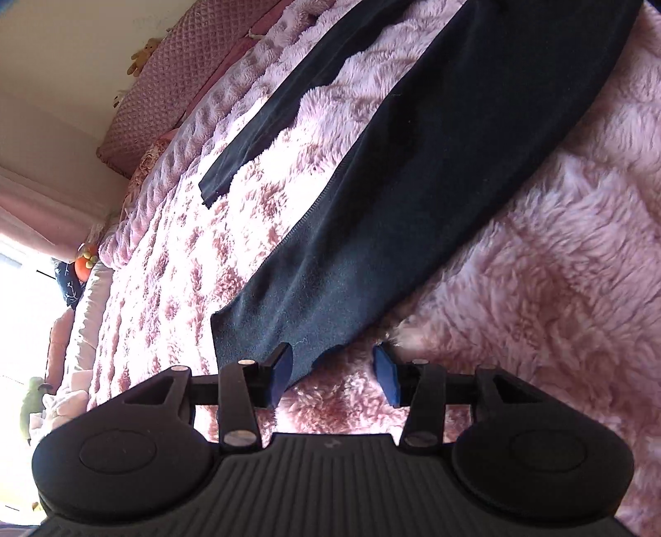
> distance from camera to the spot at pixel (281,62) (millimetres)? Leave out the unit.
526
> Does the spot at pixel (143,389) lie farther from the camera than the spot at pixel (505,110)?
no
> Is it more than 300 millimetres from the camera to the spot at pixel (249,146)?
yes
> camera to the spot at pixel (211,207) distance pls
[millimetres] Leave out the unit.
399
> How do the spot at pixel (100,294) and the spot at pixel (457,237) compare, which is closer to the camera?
spot at pixel (457,237)
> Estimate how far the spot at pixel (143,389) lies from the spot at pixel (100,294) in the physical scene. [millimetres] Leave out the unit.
1381
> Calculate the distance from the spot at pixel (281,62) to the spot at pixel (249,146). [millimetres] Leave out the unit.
312
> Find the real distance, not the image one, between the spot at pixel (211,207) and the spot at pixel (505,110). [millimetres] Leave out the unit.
374
